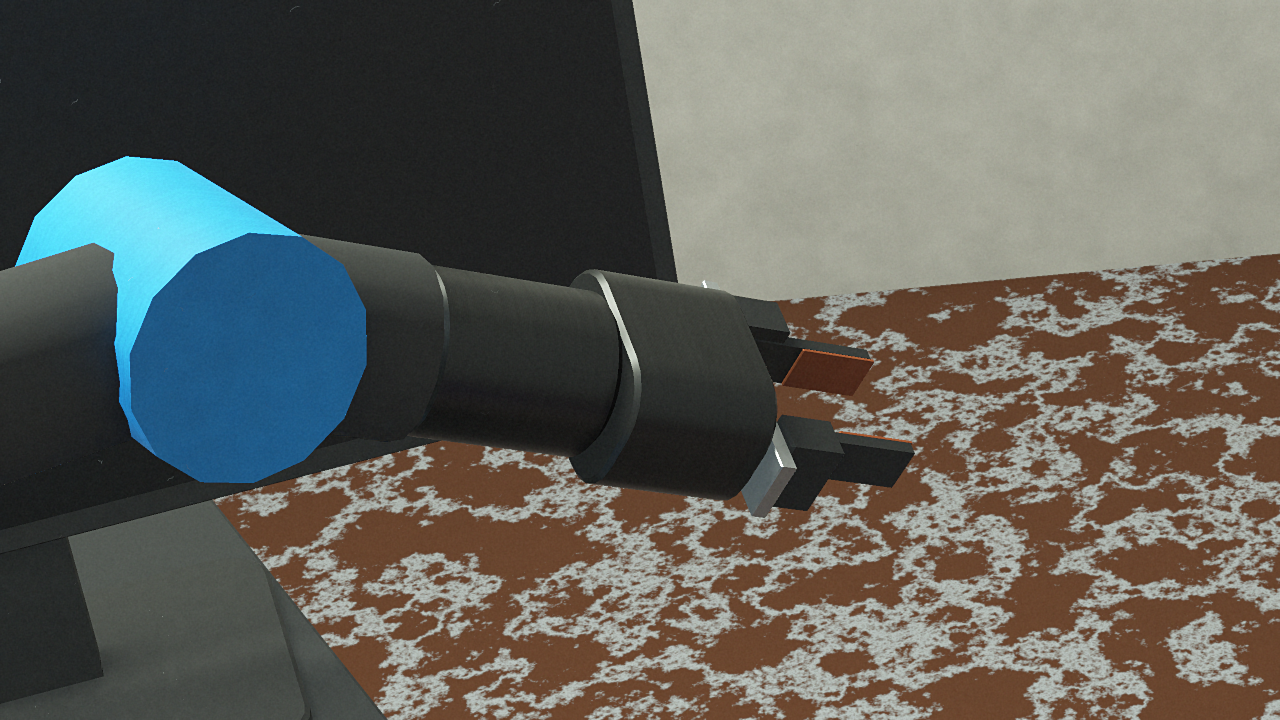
Identify whichever of pixel (577, 663) and pixel (1003, 223) lies farther from the camera. Return JSON.
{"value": "pixel (1003, 223)"}
Would you say pixel (140, 467) sits under 2.7m away from the camera? Return JSON.
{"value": true}
Any idea how far pixel (254, 5) is from pixel (215, 651), in m? Return JSON.
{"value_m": 0.30}
What depth would a depth sensor at the camera report for pixel (189, 481), in m? Return JSON.
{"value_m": 1.32}
